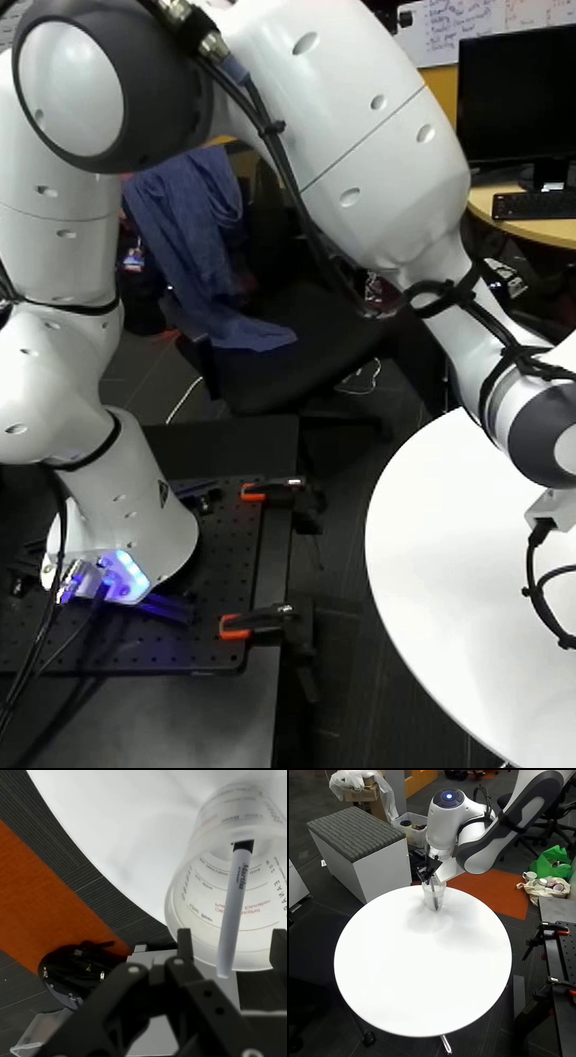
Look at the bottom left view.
How much greater is the camera distance to the marker at (235, 902) than to the surface at (226, 840)?
1: 3.5 cm
2: 2.4 cm
3: 1.7 cm
4: 1.1 cm

1

the depth at the surface at (250, 1043)?
1: 4.4 cm
2: 1.7 cm
3: 7.0 cm
4: 2.7 cm

3

Which of the surface at (0, 829) and the surface at (22, 957) is at the greater distance from the camera?
1: the surface at (22, 957)
2: the surface at (0, 829)

1

How far does the surface at (118, 796) lie from the point of view of this shot?
1: 7.0 cm
2: 12.8 cm
3: 23.3 cm
4: 3.9 cm

3

Let me know whether the surface at (133, 942) is farther from the camera than 110 cm.
1: No
2: Yes

2

